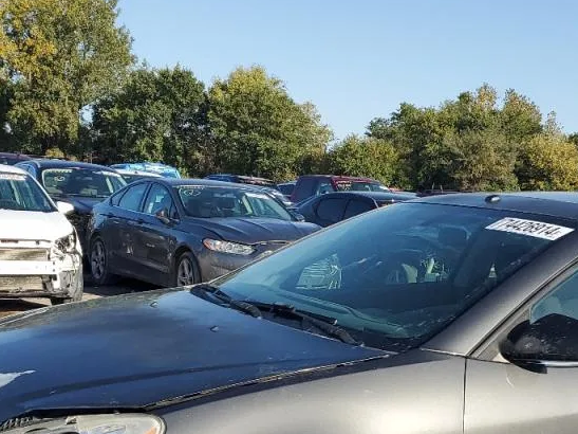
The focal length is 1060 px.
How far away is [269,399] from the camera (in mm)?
3004

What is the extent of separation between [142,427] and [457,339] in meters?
1.03

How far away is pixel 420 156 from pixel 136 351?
53.0 m

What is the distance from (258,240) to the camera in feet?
39.4

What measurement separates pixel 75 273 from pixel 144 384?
8.35 m

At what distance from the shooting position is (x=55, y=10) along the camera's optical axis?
57.9 metres

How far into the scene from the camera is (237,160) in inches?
2204

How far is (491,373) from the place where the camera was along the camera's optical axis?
10.7 feet

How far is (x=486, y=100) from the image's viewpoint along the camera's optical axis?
2648 inches

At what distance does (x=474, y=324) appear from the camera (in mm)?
3359

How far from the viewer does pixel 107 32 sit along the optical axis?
58854mm

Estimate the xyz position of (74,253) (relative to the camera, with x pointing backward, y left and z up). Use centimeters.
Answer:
(-1134, 222, -40)

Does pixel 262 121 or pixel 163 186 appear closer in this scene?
pixel 163 186

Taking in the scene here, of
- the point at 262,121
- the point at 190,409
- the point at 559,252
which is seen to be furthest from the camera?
the point at 262,121

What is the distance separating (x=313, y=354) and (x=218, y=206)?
393 inches

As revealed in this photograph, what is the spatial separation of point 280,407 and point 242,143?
52.6 meters

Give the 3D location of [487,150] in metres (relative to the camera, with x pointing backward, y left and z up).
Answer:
(-52.72, -9.92, 3.31)

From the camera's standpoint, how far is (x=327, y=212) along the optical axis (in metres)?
16.0

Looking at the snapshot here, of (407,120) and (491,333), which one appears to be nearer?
(491,333)

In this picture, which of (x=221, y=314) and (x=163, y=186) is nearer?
(x=221, y=314)

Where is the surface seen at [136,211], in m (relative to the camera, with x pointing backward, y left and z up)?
(-13.80, 1.91, 0.06)

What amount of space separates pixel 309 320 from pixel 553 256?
88 centimetres

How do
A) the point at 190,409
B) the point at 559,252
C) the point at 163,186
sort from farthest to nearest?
the point at 163,186 → the point at 559,252 → the point at 190,409
